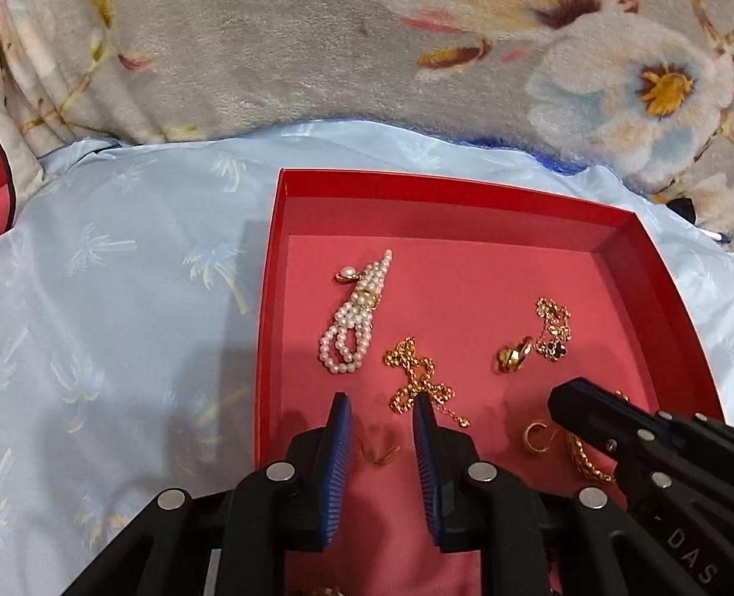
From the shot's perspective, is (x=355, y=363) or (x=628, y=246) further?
(x=628, y=246)

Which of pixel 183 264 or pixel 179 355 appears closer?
pixel 179 355

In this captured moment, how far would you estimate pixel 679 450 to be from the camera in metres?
0.09

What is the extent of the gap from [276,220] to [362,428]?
0.10m

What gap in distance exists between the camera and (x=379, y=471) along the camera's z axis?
14.6 cm

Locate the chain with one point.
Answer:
[419,382]

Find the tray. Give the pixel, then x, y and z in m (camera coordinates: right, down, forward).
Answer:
[270,301], at (-0.038, 0.001, 0.142)

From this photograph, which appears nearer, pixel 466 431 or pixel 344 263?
pixel 466 431

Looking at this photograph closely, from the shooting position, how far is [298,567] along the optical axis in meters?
0.12

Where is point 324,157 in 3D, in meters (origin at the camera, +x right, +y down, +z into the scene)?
(-0.033, -0.107, 0.262)

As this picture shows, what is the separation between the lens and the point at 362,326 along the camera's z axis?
0.18 m

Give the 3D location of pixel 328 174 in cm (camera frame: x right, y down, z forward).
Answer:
(-2.0, -6.3, 17.9)

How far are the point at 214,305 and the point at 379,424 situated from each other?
4.17 inches

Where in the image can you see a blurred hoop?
[374, 447]

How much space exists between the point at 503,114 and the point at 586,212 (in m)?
0.12

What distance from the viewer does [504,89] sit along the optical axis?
25.0 cm

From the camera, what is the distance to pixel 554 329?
199 mm

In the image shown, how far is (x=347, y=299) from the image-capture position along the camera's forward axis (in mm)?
190

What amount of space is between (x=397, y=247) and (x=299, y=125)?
0.16m

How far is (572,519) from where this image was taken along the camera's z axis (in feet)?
0.19
